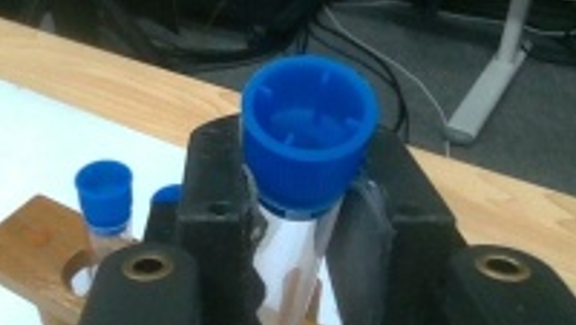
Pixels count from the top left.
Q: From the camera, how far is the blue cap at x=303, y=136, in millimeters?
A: 75
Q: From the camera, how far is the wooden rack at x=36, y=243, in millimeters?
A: 210
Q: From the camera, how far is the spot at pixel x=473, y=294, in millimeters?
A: 64
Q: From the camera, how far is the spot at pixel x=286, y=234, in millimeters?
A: 79
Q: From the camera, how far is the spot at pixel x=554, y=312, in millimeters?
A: 61
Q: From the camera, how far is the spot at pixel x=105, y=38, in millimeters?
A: 1611
